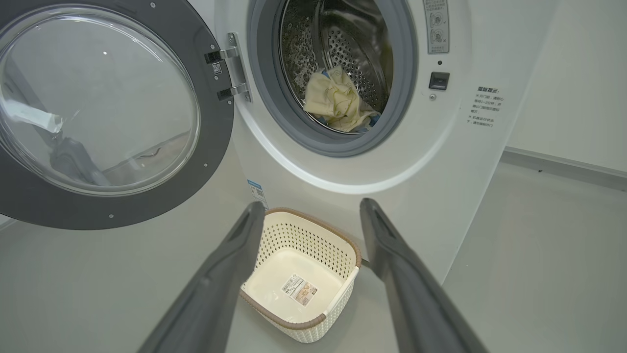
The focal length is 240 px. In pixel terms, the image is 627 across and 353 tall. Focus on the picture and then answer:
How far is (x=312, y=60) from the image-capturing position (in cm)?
65.0

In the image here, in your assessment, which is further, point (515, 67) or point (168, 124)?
point (168, 124)

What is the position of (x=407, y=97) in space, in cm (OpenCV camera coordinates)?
(13.4, -10.9, 34.2)

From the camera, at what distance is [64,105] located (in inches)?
13.04

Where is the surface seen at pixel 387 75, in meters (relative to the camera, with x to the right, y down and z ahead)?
(0.193, -0.258, 0.627)

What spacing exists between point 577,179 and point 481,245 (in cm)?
52.1

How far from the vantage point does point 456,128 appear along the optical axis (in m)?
0.309

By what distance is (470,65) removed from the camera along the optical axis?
269 millimetres

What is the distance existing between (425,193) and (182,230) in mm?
758

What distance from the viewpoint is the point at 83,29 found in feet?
1.041

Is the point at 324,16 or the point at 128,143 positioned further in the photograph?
the point at 324,16

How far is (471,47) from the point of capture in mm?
261

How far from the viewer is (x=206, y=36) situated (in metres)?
0.443

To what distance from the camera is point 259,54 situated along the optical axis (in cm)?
47.3

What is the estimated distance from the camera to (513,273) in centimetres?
57.4

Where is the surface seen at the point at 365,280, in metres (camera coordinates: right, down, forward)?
(0.130, 0.260, 0.598)

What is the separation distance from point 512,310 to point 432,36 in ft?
1.919

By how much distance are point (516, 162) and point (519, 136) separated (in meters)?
0.118

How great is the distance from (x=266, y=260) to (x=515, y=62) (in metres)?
0.640

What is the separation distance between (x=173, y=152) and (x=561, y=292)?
2.935 ft

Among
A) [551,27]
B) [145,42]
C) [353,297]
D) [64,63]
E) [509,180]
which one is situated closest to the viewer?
[551,27]

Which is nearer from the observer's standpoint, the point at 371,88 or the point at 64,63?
the point at 64,63

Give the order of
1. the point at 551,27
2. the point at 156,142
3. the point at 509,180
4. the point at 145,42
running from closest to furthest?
the point at 551,27 < the point at 145,42 < the point at 156,142 < the point at 509,180
